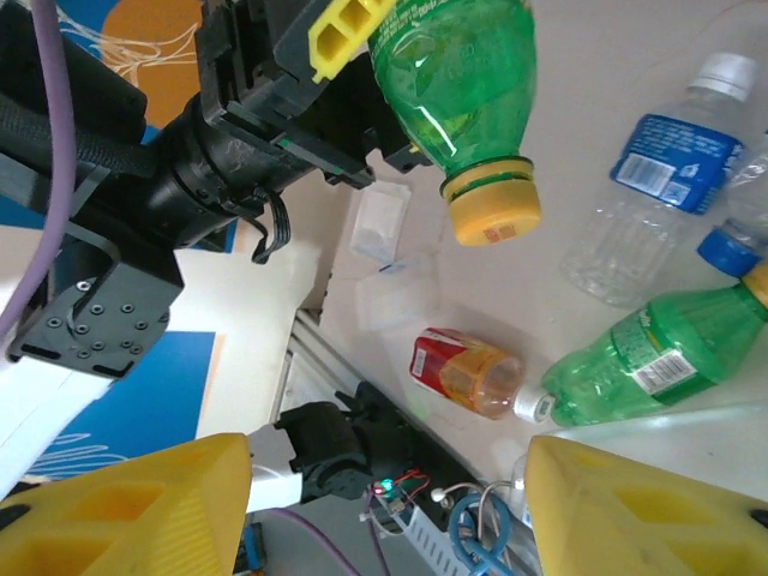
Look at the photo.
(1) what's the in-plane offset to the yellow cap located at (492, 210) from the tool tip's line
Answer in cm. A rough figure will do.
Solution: right by 3, then up by 3
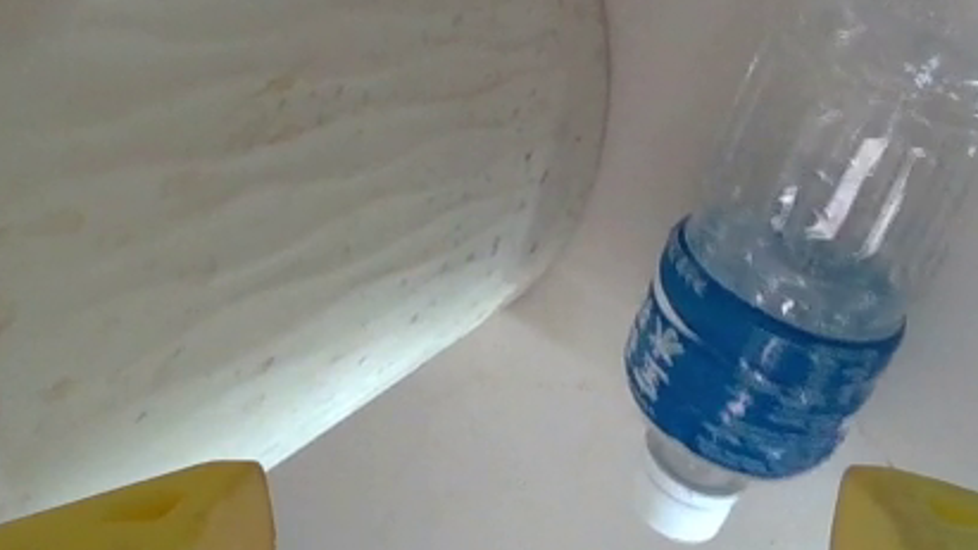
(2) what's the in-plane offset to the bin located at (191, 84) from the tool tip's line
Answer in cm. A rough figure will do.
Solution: left by 6, then up by 1
